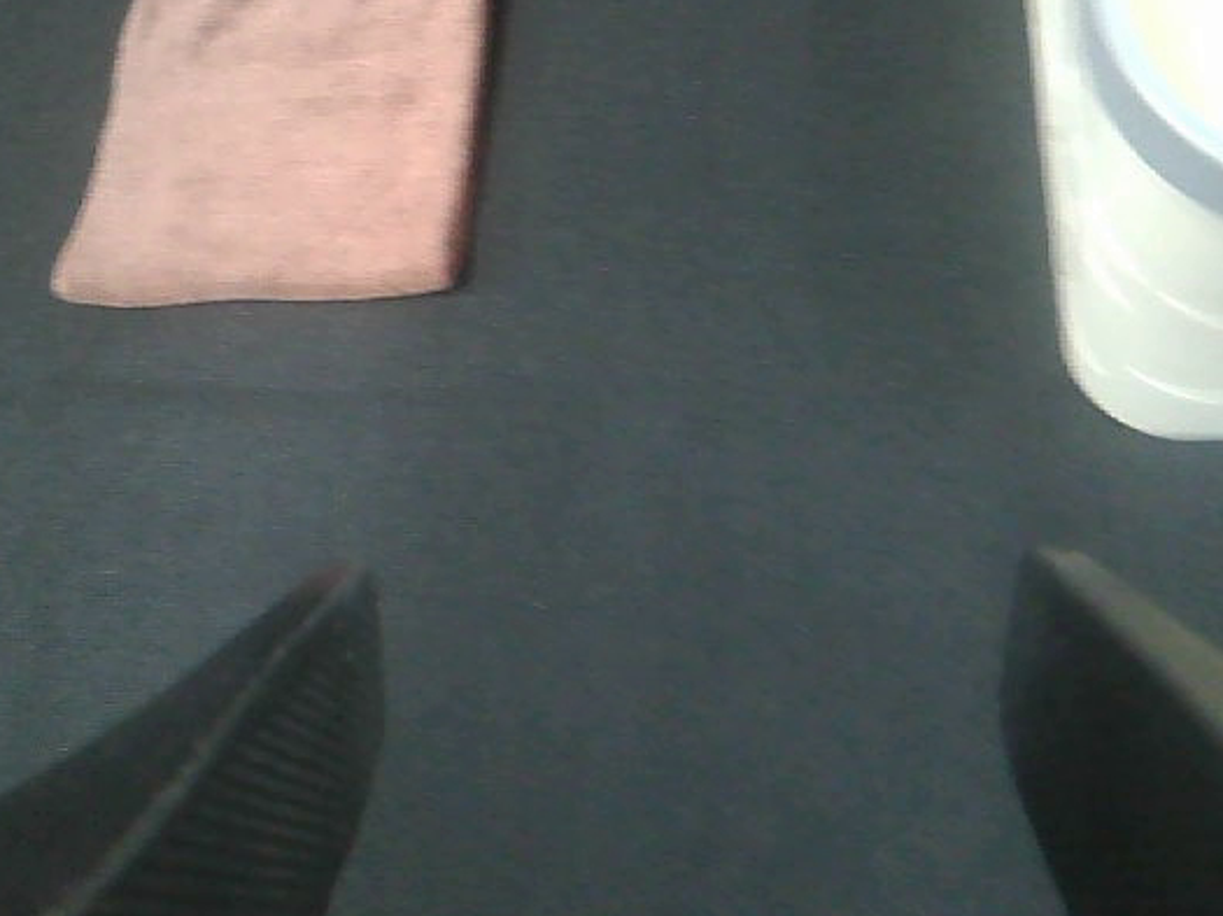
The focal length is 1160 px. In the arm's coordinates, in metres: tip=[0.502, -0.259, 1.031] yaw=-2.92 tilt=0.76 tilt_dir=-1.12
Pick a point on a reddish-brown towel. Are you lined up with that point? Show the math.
Reddish-brown towel: pixel (287, 138)
Where the gripper would land, going straight down: (839, 745)
Offset right in the picture ≈ -0.219 m
Offset up in the picture ≈ 0.242 m
Picture right, in the arm's axes = (cos(yaw), sin(yaw)) = (cos(-2.92), sin(-2.92)) = (-0.976, -0.220)
Picture up, in the arm's axes = (-sin(yaw), cos(yaw)) = (0.220, -0.976)
Move = offset right × picture right + offset up × picture up = -0.219 × (-0.976, -0.220) + 0.242 × (0.220, -0.976) = (0.267, -0.188) m
Goal = tip + move = (0.502, -0.259) + (0.267, -0.188) = (0.769, -0.447) m
Distance to move = √(0.267² + (-0.188)²) = 0.327 m
Lined up (within 0.02 m)? 0.327 ≥ 0.02, so no
